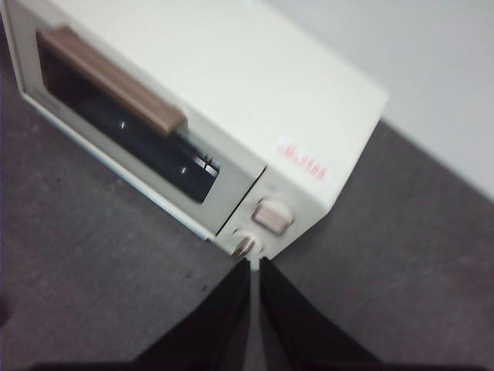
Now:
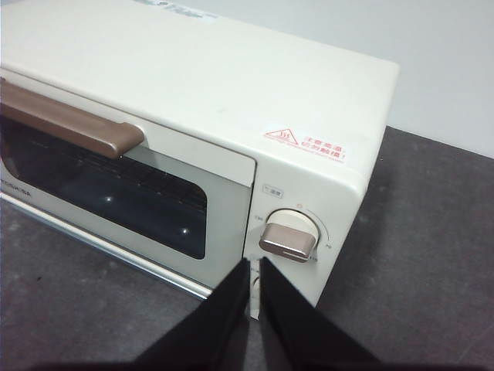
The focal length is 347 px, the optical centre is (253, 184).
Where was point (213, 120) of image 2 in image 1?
[242, 124]
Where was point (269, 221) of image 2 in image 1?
[261, 202]
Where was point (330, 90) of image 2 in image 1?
[332, 110]
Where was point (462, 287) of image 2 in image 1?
[375, 259]
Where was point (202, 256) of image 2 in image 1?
[200, 202]
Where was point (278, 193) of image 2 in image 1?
[273, 189]
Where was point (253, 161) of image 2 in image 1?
[263, 166]
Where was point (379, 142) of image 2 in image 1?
[351, 170]
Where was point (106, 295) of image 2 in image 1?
[113, 206]
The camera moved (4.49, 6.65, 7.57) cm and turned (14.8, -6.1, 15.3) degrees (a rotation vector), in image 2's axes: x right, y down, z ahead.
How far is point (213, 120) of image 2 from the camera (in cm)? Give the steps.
Match in image 1: (242, 124)
Lens distortion: small
Without the rotation = (242, 124) rotated by (-14.8, 6.1, -15.3) degrees = (275, 213)
Disparity in y = 213 − 120 = 93 px
Pixels from centre = 213 − 184 = 29 px
Depth = (focal length × move down − pixels from centre × move ahead) / disparity = (347 × 6.65 − 29 × 7.57) / 93 = (2307.55 − 219.53) / 93 = 2088.02 / 93 = 22.5 cm
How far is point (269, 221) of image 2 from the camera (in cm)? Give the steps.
Match in image 1: (261, 202)
Lens distortion: small
Without the rotation = (261, 202) rotated by (-14.8, 6.1, -15.3) degrees = (316, 287)
Disparity in y = 287 − 221 = 66 px
Pixels from centre = 287 − 184 = 103 px
Depth = (focal length × move down − pixels from centre × move ahead) / disparity = (347 × 6.65 − 103 × 7.57) / 66 = (2307.55 − 779.71) / 66 = 1527.84 / 66 = 23.1 cm
